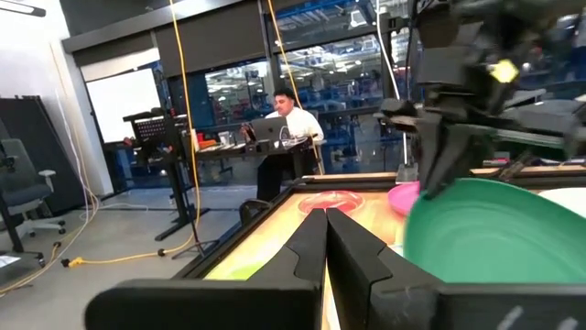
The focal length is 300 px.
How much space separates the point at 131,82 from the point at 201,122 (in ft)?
3.08

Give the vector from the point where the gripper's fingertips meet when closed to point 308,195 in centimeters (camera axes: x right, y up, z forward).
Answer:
(2.2, -5.3, 66.5)

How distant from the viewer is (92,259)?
2.35 m

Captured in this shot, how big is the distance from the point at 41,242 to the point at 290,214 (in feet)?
11.16

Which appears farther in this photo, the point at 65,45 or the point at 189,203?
the point at 65,45

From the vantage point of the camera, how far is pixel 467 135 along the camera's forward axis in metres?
0.28

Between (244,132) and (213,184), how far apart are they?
166.3 centimetres

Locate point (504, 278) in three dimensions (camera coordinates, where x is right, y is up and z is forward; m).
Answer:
(0.171, -0.090, 0.241)

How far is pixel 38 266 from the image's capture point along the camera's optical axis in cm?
238.6

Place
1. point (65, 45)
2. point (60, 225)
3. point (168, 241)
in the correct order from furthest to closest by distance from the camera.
point (65, 45)
point (60, 225)
point (168, 241)

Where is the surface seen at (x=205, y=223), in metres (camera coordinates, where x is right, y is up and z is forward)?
(-0.832, -0.508, 2.730)

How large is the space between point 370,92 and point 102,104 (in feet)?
9.61

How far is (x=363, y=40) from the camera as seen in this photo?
127.03 inches

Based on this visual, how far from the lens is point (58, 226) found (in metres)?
3.01

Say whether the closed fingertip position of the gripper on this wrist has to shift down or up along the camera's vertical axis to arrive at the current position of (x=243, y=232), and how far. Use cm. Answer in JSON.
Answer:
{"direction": "down", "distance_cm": 10.8}

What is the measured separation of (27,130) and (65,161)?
0.51 m

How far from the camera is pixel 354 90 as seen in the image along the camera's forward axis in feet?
11.00

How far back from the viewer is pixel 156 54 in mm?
3402

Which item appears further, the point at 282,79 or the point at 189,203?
the point at 282,79

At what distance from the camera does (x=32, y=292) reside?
2004mm

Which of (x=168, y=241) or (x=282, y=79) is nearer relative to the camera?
(x=168, y=241)

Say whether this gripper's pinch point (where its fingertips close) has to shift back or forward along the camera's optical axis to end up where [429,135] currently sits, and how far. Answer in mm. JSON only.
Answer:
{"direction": "forward", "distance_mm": 198}

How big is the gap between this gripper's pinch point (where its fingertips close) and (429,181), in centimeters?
22.5

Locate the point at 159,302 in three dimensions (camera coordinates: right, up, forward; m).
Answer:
(-0.016, -0.016, 0.035)

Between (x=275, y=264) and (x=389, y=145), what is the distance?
3.45m

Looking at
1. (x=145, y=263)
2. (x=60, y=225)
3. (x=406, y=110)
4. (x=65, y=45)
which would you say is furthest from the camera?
(x=65, y=45)

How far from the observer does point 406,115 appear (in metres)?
0.35
